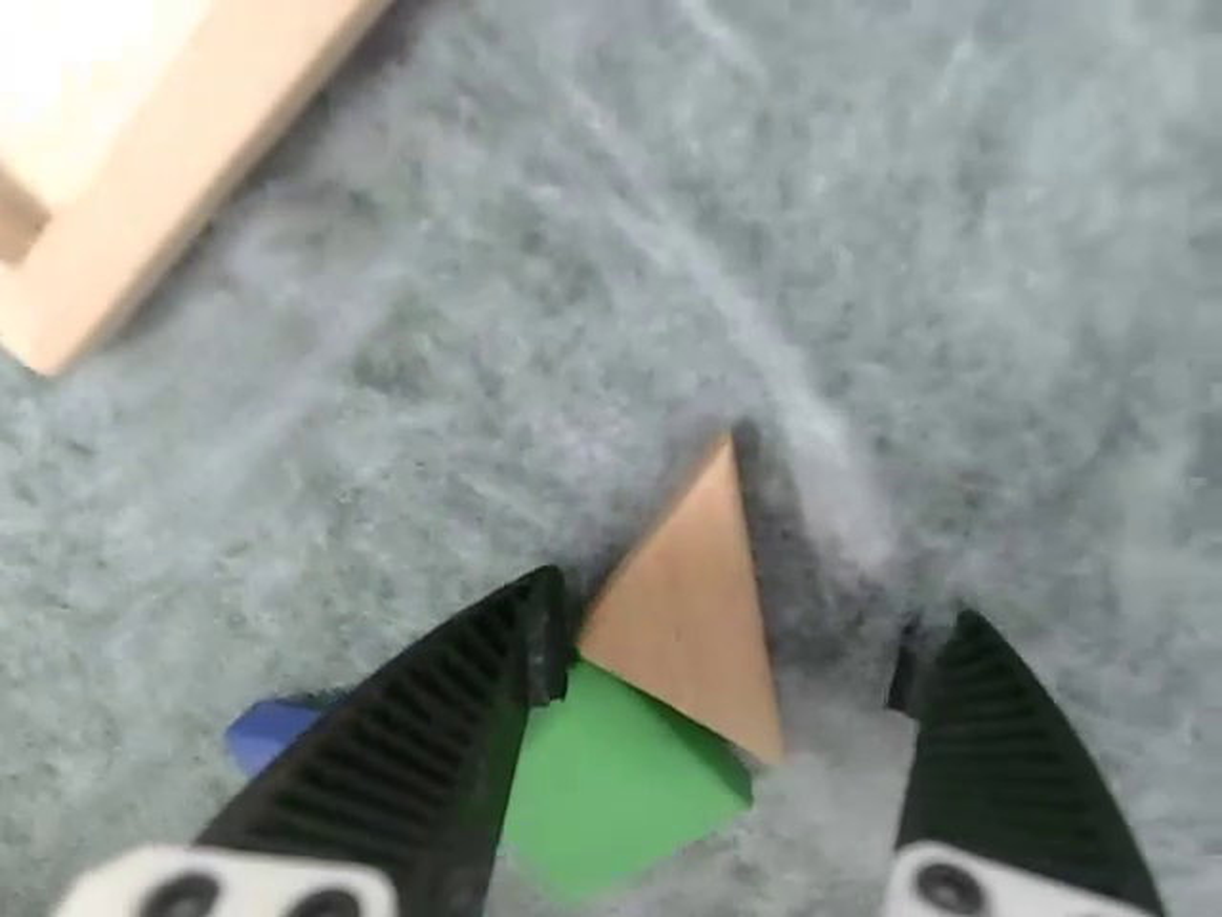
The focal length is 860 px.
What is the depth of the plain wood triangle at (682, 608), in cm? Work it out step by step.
True size ≈ 2.4 cm
Edges: (583, 626), (758, 596)
Apparent size = √((758 - 583)² + (626 - 596)²) = 178 px
Distance from the camera = focal length · true size / apparent size = 860 · 2.4 / 178 = 11.6 cm
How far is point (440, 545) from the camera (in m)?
0.121
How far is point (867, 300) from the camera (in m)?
0.099
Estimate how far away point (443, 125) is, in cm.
9.4
